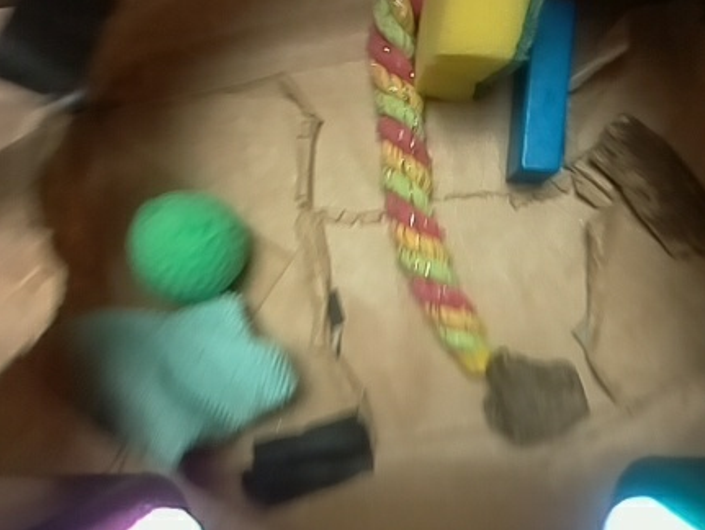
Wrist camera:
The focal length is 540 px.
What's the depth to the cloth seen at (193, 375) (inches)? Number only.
7.6

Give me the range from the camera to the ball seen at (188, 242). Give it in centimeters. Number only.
19.5

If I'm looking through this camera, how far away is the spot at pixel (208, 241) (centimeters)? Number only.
19.8

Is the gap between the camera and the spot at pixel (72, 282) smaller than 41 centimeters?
yes

